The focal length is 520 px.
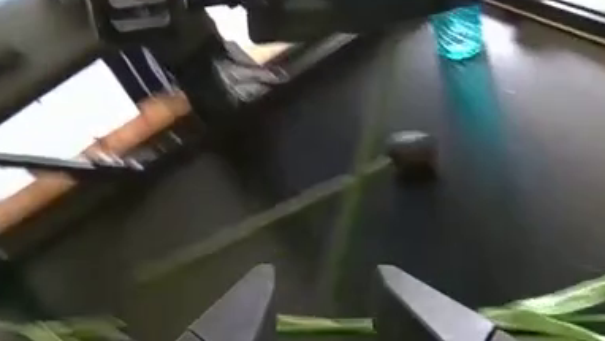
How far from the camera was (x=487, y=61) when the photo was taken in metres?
0.601

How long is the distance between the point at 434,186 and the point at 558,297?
16.0 cm

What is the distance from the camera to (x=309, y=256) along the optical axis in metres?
0.482

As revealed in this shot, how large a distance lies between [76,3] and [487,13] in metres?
0.768

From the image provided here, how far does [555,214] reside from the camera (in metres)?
0.429

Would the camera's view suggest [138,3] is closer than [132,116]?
Yes

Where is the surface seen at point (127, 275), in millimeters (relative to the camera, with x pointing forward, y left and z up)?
(546, 190, -113)

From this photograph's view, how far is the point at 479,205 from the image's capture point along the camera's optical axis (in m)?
0.460

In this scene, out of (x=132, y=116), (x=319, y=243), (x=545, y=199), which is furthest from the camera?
(x=132, y=116)

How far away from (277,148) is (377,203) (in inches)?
6.42

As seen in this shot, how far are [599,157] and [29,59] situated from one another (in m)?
0.913

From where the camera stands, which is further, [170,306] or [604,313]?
[170,306]

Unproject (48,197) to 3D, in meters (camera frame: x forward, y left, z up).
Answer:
(0.671, 0.338, -0.036)

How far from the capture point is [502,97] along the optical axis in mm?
549

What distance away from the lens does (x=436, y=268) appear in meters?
0.428

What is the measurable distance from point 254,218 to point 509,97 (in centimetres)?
29.4

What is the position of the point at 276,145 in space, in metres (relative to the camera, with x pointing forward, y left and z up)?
(0.621, 0.032, 0.030)

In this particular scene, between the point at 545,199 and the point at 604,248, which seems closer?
the point at 604,248

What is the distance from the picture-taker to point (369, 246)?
466 mm

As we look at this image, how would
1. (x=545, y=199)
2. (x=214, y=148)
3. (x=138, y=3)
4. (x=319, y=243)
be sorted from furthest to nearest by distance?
(x=214, y=148)
(x=319, y=243)
(x=545, y=199)
(x=138, y=3)

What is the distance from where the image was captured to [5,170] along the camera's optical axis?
1.845 feet

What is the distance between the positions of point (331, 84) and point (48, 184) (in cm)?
40.8

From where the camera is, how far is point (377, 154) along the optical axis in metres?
0.549
